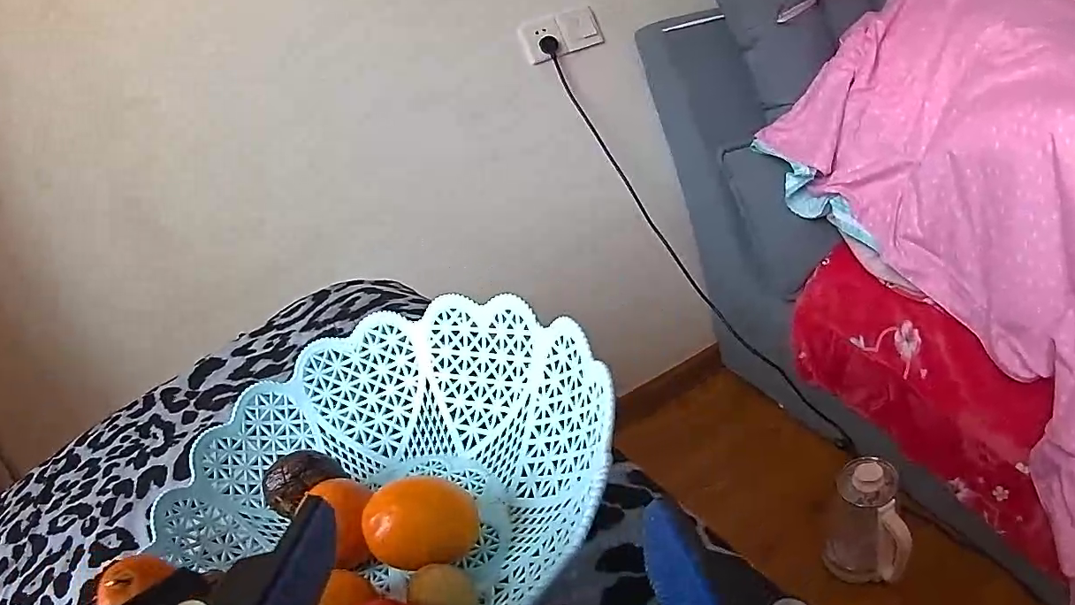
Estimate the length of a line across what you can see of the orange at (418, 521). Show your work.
Real size ≈ 4.4 cm
Opposite edges: (363, 534), (477, 508)
Apparent size = √((477 − 363)² + (534 − 508)²) = 117 px
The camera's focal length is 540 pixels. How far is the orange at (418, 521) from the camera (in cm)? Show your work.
Depth = focal length × real size ÷ apparent size = 540 × 4.4 ÷ 117 = 20.3 cm
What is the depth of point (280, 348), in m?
0.473
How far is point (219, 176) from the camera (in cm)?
89.3
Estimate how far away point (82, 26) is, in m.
0.683
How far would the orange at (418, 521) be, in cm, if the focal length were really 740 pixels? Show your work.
Depth = focal length × real size ÷ apparent size = 740 × 4.4 ÷ 117 = 27.8 cm
